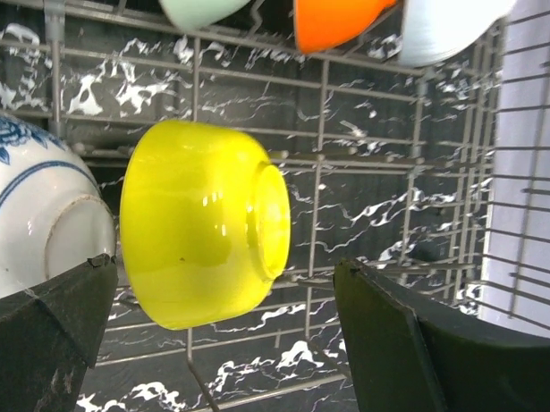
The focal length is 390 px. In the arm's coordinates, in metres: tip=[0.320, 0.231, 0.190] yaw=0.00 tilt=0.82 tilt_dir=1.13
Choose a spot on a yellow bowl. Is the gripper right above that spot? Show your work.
Yellow bowl: at (198, 232)
Going straight down, the gripper lands at: (203, 252)
Offset right in the image ≈ -0.001 m
Offset up in the image ≈ 0.009 m
Image right, in the arm's axes = (cos(yaw), sin(yaw)) = (cos(0.00), sin(0.00)) = (1.000, 0.000)
Image up, in the arm's axes = (-sin(yaw), cos(yaw)) = (0.000, 1.000)
Move = offset right · image right + offset up · image up = -0.001 · (1.000, 0.000) + 0.009 · (0.000, 1.000) = (-0.001, 0.009) m
Goal = tip + move = (0.320, 0.231) + (-0.001, 0.009) = (0.319, 0.240) m
Distance to move = √((-0.001)² + 0.009²) = 0.009 m
Lined up (within 0.02 m)? 0.009 < 0.02, so yes
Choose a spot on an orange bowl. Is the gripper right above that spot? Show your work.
Orange bowl: at (332, 20)
Going straight down, the gripper lands at: (203, 252)
Offset right in the image ≈ 0.100 m
Offset up in the image ≈ 0.123 m
Image right, in the arm's axes = (cos(yaw), sin(yaw)) = (cos(0.00), sin(0.00)) = (1.000, 0.000)
Image up, in the arm's axes = (-sin(yaw), cos(yaw)) = (0.000, 1.000)
Move = offset right · image right + offset up · image up = 0.100 · (1.000, 0.000) + 0.123 · (0.000, 1.000) = (0.100, 0.123) m
Goal = tip + move = (0.320, 0.231) + (0.100, 0.123) = (0.420, 0.354) m
Distance to move = √(0.100² + 0.123²) = 0.159 m
Lined up (within 0.02 m)? 0.159 ≥ 0.02, so no
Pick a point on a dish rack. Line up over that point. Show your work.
Dish rack: at (324, 116)
Going straight down, the gripper lands at: (203, 252)
Offset right in the image ≈ 0.173 m
Offset up in the image ≈ 0.080 m
Image right, in the arm's axes = (cos(yaw), sin(yaw)) = (cos(0.00), sin(0.00)) = (1.000, 0.000)
Image up, in the arm's axes = (-sin(yaw), cos(yaw)) = (0.000, 1.000)
Move = offset right · image right + offset up · image up = 0.173 · (1.000, 0.000) + 0.080 · (0.000, 1.000) = (0.173, 0.080) m
Goal = tip + move = (0.320, 0.231) + (0.173, 0.080) = (0.493, 0.311) m
Distance to move = √(0.173² + 0.080²) = 0.191 m
Lined up already (within 0.02 m)? 0.191 ≥ 0.02, so no
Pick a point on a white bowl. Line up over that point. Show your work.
White bowl: at (444, 22)
Going straight down, the gripper lands at: (203, 252)
Offset right in the image ≈ 0.175 m
Offset up in the image ≈ 0.127 m
Image right, in the arm's axes = (cos(yaw), sin(yaw)) = (cos(0.00), sin(0.00)) = (1.000, 0.000)
Image up, in the arm's axes = (-sin(yaw), cos(yaw)) = (0.000, 1.000)
Move = offset right · image right + offset up · image up = 0.175 · (1.000, 0.000) + 0.127 · (0.000, 1.000) = (0.175, 0.127) m
Goal = tip + move = (0.320, 0.231) + (0.175, 0.127) = (0.495, 0.358) m
Distance to move = √(0.175² + 0.127²) = 0.216 m
Lined up already (within 0.02 m)? 0.216 ≥ 0.02, so no
